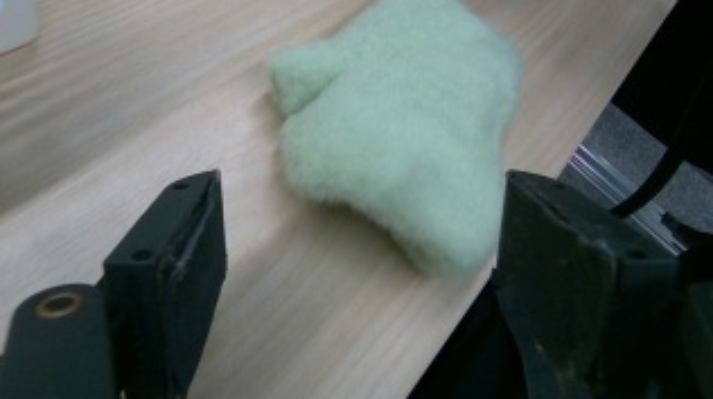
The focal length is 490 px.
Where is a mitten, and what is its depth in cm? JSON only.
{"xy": [405, 111], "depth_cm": 14.4}
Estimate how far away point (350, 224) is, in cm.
14.9
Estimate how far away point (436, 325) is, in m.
0.142
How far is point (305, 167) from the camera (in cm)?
13.4
